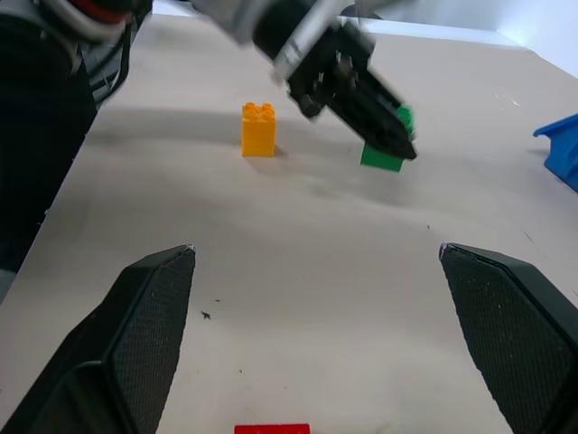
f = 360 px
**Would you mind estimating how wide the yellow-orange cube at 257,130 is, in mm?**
29 millimetres.

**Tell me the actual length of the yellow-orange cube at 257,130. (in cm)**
4.4 centimetres.

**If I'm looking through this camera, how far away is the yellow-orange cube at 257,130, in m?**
0.316 metres.

